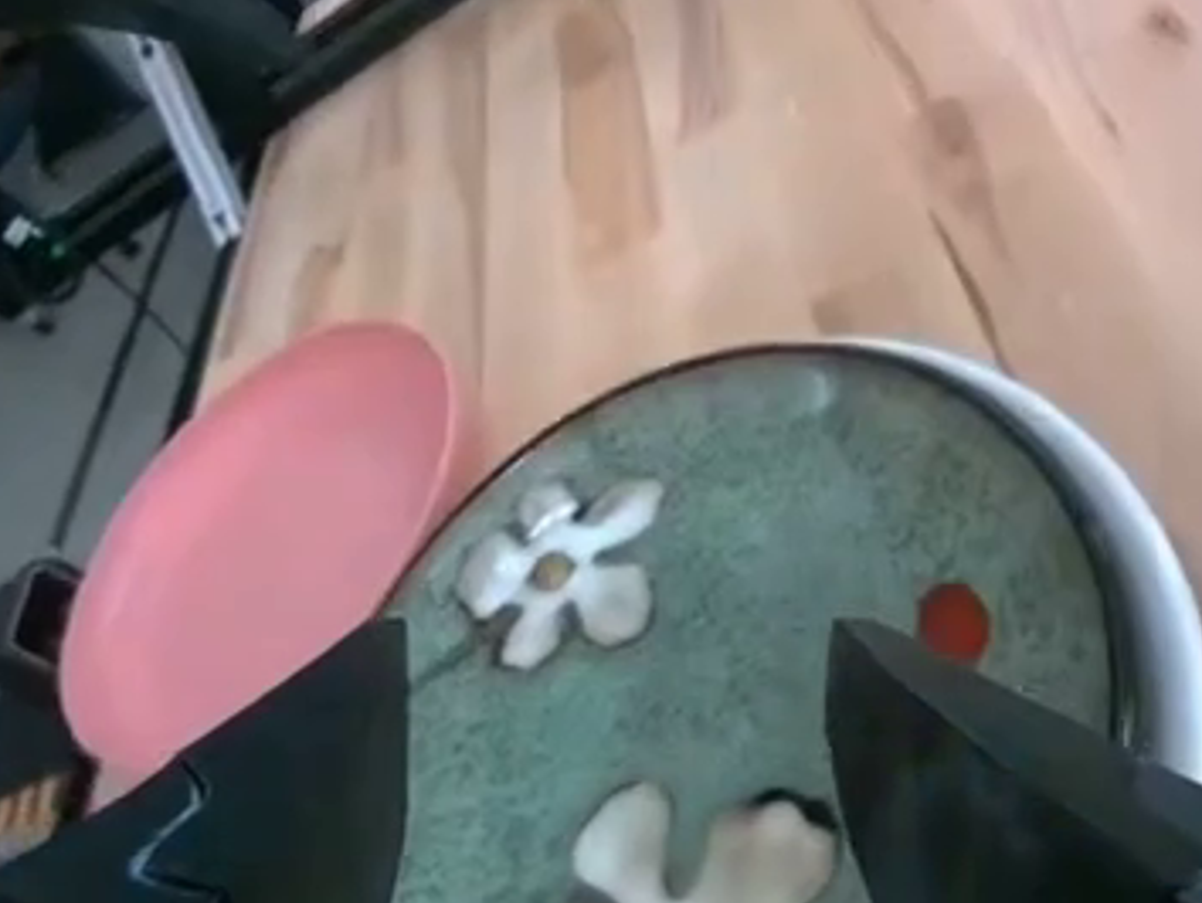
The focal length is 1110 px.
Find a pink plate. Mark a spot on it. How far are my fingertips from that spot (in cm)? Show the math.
Where the fingertips would meet: at (664, 674), depth: about 10.9 cm
Pink plate: at (293, 493), depth: about 45.5 cm
Forward = object depth - fingertip depth = 45.5 - 10.9 = 34.6 cm
Right of the fingertips: about -11.8 cm
Down from the fingertips: about -1.5 cm
Straight-line distance = sqrt(forward^2 + right^2 + down^2) = sqrt(34.6^2 + (-11.8)^2 + (-1.5)^2) = 36.6 cm
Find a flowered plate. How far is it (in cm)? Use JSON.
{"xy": [782, 490], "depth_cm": 29.1}
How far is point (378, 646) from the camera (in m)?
0.098
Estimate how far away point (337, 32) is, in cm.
73.1
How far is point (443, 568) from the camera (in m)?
0.337
